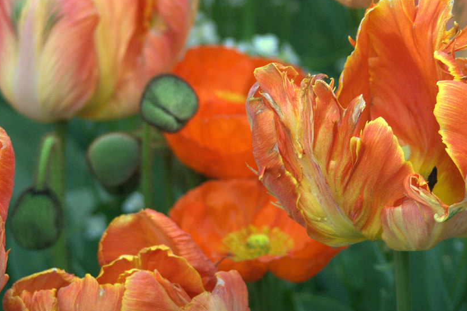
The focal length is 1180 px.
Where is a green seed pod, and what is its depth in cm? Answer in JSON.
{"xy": [115, 162], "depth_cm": 42.1}
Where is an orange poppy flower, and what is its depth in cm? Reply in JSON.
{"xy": [249, 231], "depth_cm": 41.7}
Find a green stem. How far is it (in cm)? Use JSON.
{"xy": [60, 193], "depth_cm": 44.1}
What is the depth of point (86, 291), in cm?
33.8
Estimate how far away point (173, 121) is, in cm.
39.8
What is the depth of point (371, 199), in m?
0.33
